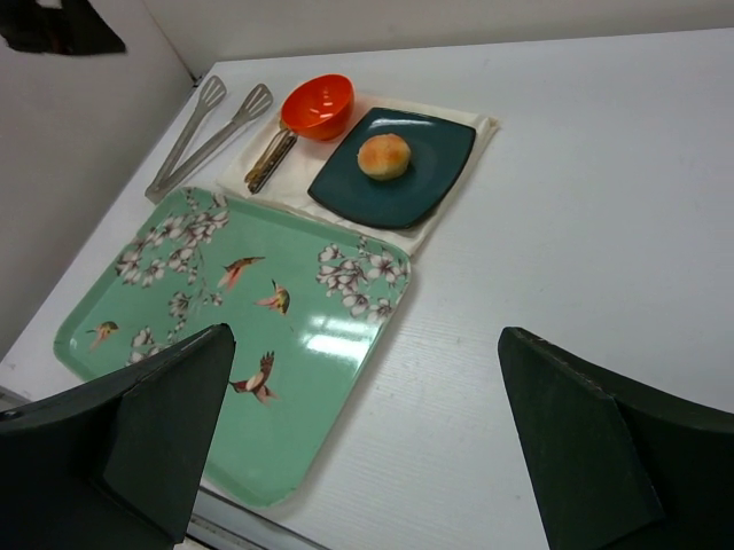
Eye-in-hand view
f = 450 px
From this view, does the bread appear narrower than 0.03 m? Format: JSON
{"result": false}

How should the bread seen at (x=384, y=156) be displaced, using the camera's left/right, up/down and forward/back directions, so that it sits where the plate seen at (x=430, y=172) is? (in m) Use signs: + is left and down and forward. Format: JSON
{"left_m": -0.056, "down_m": 0.020, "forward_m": 0.001}

